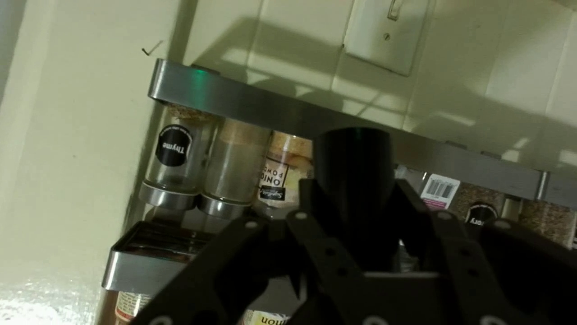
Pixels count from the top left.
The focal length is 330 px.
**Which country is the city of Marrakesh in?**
Morocco

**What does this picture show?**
It shows my black gripper in front of a wall-mounted metal spice rack filled with jars, with a light switch above it.

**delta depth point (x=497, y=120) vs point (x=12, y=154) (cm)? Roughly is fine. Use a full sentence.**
Compared with point (x=12, y=154), point (x=497, y=120) is farther from the lens by 11 centimetres.

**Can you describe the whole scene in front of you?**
I see a metal rack mounted against a pale wall, holding jars of spices and seasonings on two levels. A light switch is on the wall above it, and shadows fall across the wall. My dark gripper reaches in from the bottom, covering part of the rack.

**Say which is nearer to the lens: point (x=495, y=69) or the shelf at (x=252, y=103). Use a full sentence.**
When point (x=495, y=69) and the shelf at (x=252, y=103) are compared by distance to the camera, the closer is the shelf at (x=252, y=103).

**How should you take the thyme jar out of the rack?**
Grip it gently around its clear body and lift it up past the metal rail before pulling it away.

